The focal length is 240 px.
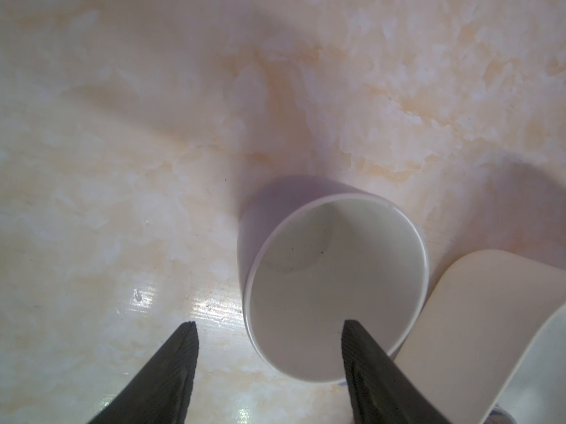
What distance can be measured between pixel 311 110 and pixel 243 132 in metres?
0.051

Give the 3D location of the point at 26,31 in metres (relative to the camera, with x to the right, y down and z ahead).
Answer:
(-0.142, -0.093, 0.118)

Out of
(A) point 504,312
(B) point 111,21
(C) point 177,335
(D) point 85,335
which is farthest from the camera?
(A) point 504,312

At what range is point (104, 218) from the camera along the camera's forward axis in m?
0.152

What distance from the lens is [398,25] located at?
0.171 metres

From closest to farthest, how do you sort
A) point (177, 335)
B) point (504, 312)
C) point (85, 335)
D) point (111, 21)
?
1. point (177, 335)
2. point (111, 21)
3. point (85, 335)
4. point (504, 312)

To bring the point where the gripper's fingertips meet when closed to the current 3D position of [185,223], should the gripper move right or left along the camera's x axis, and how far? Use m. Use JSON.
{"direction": "left", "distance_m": 0.063}

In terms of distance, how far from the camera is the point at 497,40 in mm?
194

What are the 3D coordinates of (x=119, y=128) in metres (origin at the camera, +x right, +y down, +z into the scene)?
(-0.103, -0.050, 0.141)

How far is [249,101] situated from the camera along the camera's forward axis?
0.158 meters

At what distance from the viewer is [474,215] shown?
0.770 feet

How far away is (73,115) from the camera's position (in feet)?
0.435

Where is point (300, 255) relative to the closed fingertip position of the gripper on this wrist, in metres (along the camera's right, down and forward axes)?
(0.021, -0.015, 0.102)

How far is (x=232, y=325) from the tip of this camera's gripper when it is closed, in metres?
0.116

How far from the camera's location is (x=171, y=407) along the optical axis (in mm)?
76

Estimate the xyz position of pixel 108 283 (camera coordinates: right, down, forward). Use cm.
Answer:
(-12.6, 4.8, 16.3)

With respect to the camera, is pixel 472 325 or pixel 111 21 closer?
pixel 111 21

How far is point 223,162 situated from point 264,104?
0.047 metres

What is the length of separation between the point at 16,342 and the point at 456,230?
14.34 inches

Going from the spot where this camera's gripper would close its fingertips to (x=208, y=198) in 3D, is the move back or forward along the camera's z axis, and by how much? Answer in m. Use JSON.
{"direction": "forward", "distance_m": 0.071}

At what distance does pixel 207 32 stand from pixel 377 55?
0.119m

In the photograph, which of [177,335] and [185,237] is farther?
[185,237]

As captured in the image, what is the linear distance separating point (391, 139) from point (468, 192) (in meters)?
0.095

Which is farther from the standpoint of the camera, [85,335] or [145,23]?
[85,335]

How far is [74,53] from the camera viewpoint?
0.412 feet

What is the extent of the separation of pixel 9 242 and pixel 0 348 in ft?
0.251

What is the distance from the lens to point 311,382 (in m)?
0.113
